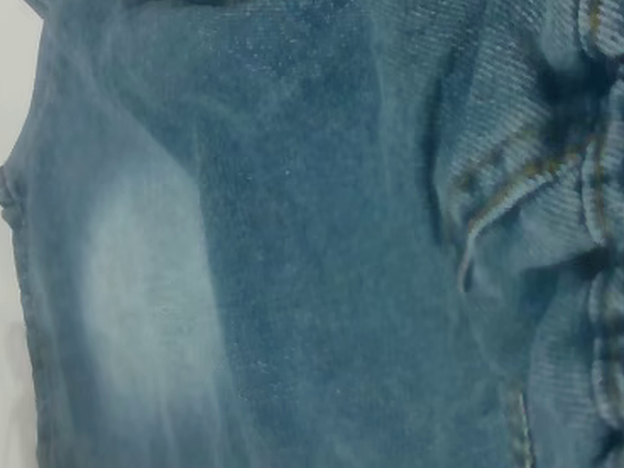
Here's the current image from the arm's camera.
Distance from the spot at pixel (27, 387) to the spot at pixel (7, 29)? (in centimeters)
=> Around 18.1 cm.
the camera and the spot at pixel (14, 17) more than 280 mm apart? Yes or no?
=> yes
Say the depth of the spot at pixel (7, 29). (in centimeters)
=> Maybe 50.6 cm.
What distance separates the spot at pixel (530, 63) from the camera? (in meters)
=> Around 0.171 m.
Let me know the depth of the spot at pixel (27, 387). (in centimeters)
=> Depth: 53.8 cm.
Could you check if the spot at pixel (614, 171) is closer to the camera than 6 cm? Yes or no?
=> no
